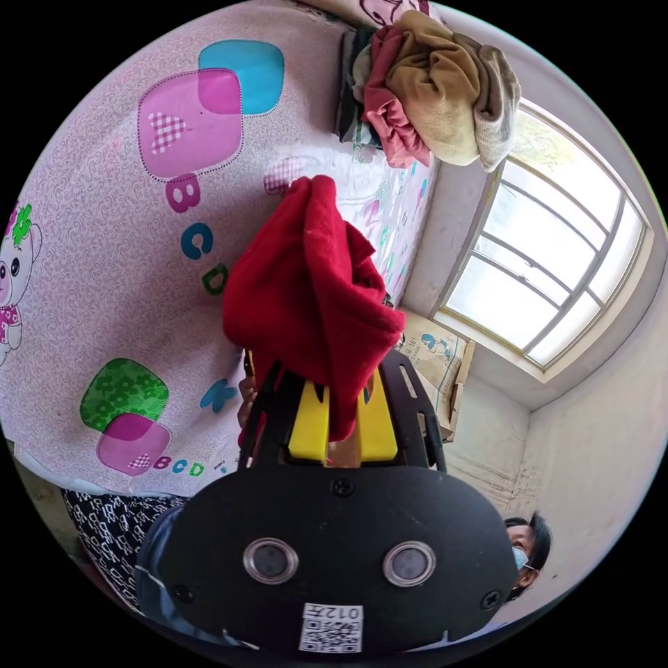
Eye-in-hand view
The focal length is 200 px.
1. What's the distance from my viewpoint to the surface at (276,454) in centimeters? No need to be exact. Answer in a sentence.
The distance from the camera to the surface at (276,454) is 6 cm.
2. Tell me the distance from the viewpoint to the surface at (459,453). (Unit: centimeters) No need to be exact. Answer in a sentence.
From the viewpoint of this photo, the surface at (459,453) is 192 cm away.
3. Distance of the surface at (376,170) from the lens in centimeters? No need to be exact. Answer in a sentence.
Seen from the camera, the surface at (376,170) lies at a depth of 46 cm.
4. Need to know if the surface at (412,196) is further from the camera than the surface at (190,333). Return a boolean.
True
5. which of the surface at (303,460) and the surface at (495,241) does the camera see from farther away
Answer in a sentence.
Comparing the surface at (495,241) and the surface at (303,460), the more distant object is the surface at (495,241).
6. What distance separates the surface at (276,454) from the surface at (190,333) in centimeters? No need to be exact. Answer in a sentence.
Taking depth into account, the surface at (276,454) and the surface at (190,333) are 28 cm apart.
